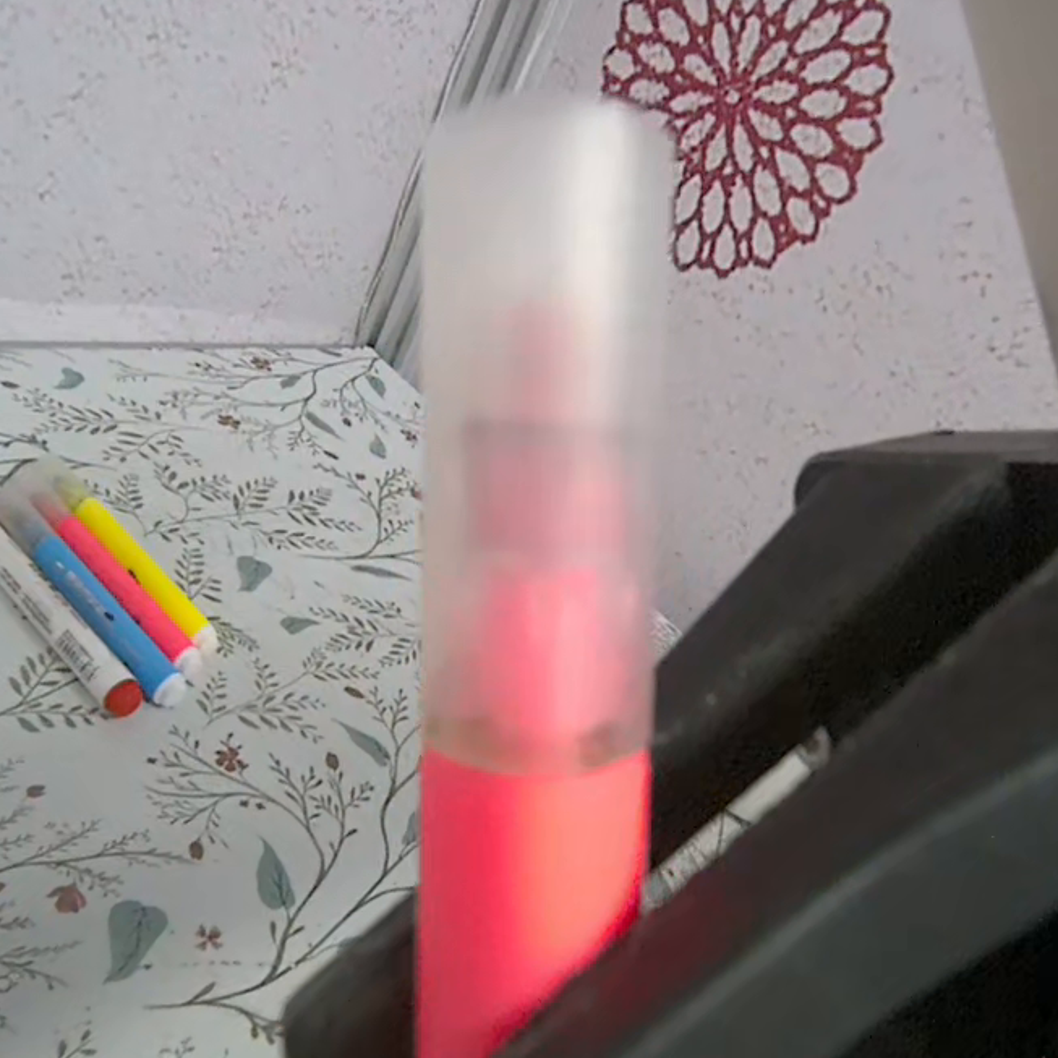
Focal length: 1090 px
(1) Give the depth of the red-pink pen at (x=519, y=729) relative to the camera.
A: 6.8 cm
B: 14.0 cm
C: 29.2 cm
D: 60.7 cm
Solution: A
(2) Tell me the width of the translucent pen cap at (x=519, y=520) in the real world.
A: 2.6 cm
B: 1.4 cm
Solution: B
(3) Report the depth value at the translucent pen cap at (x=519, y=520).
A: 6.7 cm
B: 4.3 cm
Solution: A
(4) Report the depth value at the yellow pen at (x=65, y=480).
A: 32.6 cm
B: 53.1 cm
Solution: B
